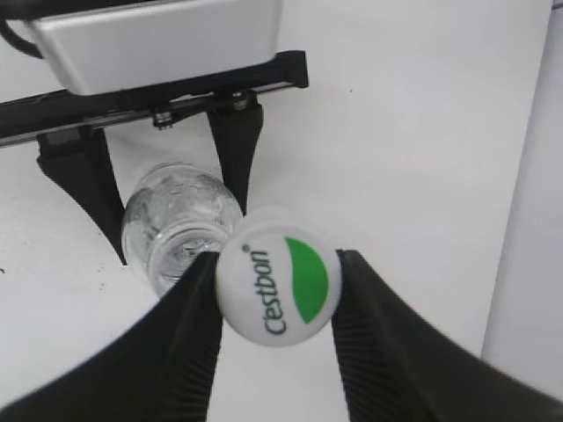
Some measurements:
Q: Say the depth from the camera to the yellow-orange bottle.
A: not in the image
